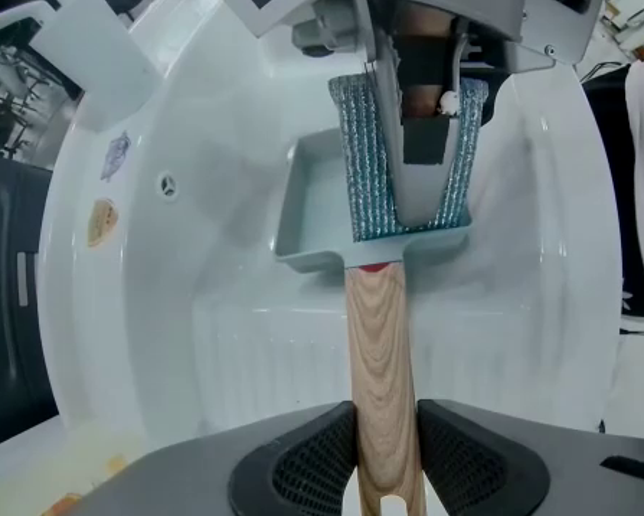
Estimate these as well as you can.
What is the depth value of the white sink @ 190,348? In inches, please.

7.0 inches.

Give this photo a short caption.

Scrubbing a pan in a white sink

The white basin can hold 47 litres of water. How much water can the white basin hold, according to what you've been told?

The white basin can hold 47 litres of water.

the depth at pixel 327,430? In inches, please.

2.6 inches.

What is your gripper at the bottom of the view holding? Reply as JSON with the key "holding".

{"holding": "wood-grain handle"}

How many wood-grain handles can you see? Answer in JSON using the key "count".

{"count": 1}

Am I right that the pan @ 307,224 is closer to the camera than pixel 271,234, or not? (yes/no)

Yes.

